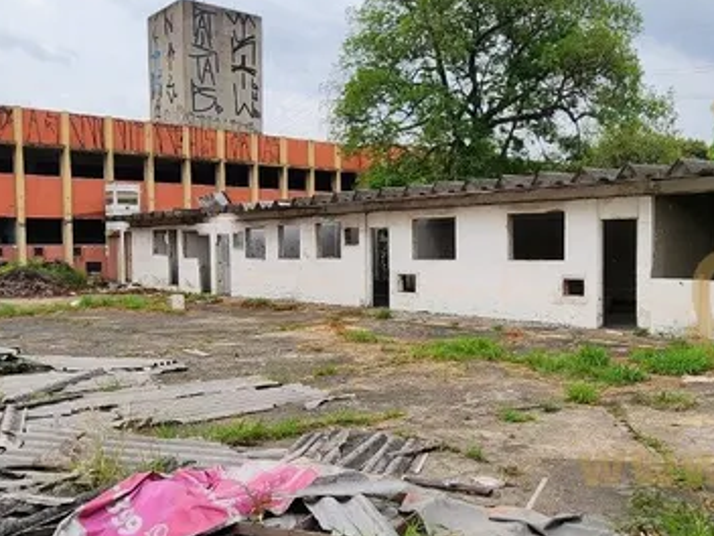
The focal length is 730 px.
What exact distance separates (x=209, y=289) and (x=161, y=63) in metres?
21.7

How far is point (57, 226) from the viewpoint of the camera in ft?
99.6

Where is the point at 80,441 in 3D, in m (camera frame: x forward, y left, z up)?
(5.80, 2.11, -1.34)

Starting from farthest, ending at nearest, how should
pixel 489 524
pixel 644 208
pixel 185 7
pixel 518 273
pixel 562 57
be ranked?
pixel 185 7 → pixel 562 57 → pixel 518 273 → pixel 644 208 → pixel 489 524

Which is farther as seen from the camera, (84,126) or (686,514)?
(84,126)

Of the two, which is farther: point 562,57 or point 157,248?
point 157,248

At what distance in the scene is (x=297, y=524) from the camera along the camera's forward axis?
12.7ft

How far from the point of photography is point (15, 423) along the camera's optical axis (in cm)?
662

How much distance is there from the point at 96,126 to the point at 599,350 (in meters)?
25.3

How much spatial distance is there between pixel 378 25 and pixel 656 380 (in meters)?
18.3

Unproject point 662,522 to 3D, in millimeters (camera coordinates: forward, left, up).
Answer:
(3783, -1651, -1370)

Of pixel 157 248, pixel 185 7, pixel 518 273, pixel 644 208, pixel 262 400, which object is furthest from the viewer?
pixel 185 7

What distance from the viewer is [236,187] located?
3449 centimetres

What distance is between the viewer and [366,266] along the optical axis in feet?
59.0

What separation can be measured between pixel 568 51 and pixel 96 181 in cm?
1895

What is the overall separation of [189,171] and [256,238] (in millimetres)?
11770

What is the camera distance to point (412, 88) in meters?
22.5

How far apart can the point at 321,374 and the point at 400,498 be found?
4.80 m

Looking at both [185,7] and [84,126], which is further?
[185,7]

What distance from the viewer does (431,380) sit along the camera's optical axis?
336 inches

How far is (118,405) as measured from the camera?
7345mm

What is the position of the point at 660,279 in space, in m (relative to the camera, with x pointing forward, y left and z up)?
(12.05, -5.22, -0.19)

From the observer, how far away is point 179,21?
39287 mm
